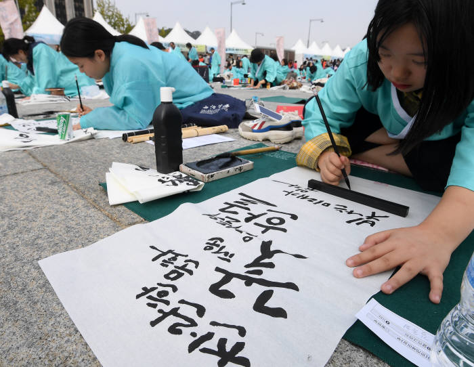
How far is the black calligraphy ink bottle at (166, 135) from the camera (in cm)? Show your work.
Edges: (165, 87), (168, 173)
Real span ≈ 31.8 cm
Apparent span = √((168 - 165)² + (173 - 87)²) = 86 px
Focal length ≈ 290 px
Depth = focal length · real span / apparent span = 290 · 31.8 / 86 = 107.2 cm
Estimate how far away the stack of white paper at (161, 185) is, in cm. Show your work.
Edges: (107, 190), (204, 184)
Real span ≈ 32.9 cm
Apparent span = √((204 - 107)² + (190 - 184)²) = 97 px
Depth = focal length · real span / apparent span = 290 · 32.9 / 97 = 98.4 cm
